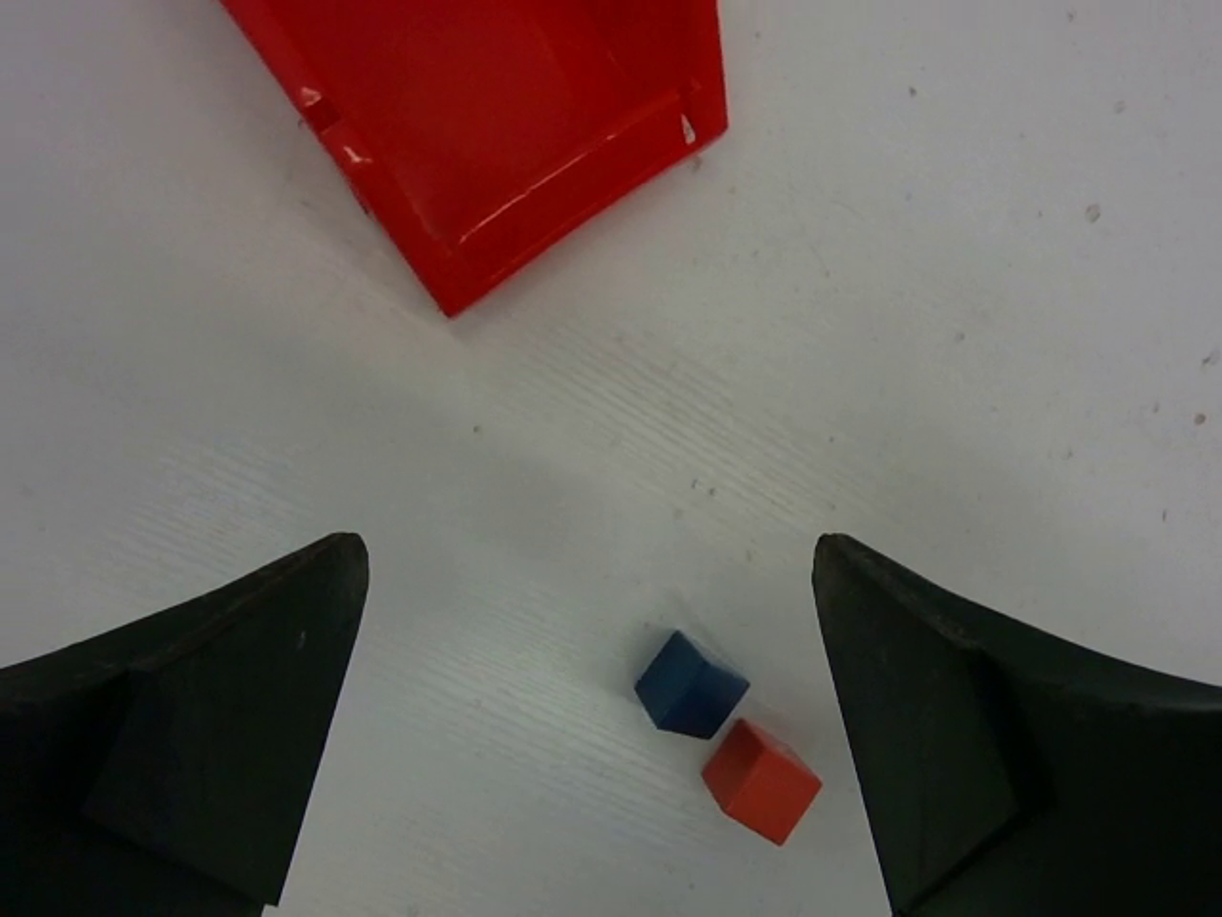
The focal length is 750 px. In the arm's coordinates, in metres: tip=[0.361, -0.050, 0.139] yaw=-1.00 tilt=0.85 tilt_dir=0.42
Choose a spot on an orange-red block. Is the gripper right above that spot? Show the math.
Orange-red block: at (758, 780)
Where the gripper would land: (536, 528)
Error right in the picture: about 0.081 m
Error up in the picture: about -0.094 m
Picture right, in the arm's axes = (cos(yaw), sin(yaw)) = (cos(-1.00), sin(-1.00)) = (0.540, -0.841)
Picture up, in the arm's axes = (-sin(yaw), cos(yaw)) = (0.841, 0.540)
Move = error right * picture right + error up * picture up = 0.081 * (0.540, -0.841) + (-0.094) * (0.841, 0.540) = (-0.035, -0.119) m
Goal = tip + move = (0.361, -0.050) + (-0.035, -0.119) = (0.326, -0.169) m
Distance to move = sqrt((-0.035)^2 + (-0.119)^2) = 0.124 m
Lined up (within 0.02 m)? 0.124 >= 0.02, so no
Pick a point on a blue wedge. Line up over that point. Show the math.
Blue wedge: at (690, 682)
Where the gripper would land: (536, 528)
Error right in the picture: about 0.051 m
Error up in the picture: about -0.053 m
Picture right, in the arm's axes = (cos(yaw), sin(yaw)) = (cos(-1.00), sin(-1.00)) = (0.540, -0.841)
Picture up, in the arm's axes = (-sin(yaw), cos(yaw)) = (0.841, 0.540)
Move = error right * picture right + error up * picture up = 0.051 * (0.540, -0.841) + (-0.053) * (0.841, 0.540) = (-0.017, -0.072) m
Goal = tip + move = (0.361, -0.050) + (-0.017, -0.072) = (0.344, -0.122) m
Distance to move = sqrt((-0.017)^2 + (-0.072)^2) = 0.074 m
Lined up before the move (within 0.02 m)? 0.074 >= 0.02, so no
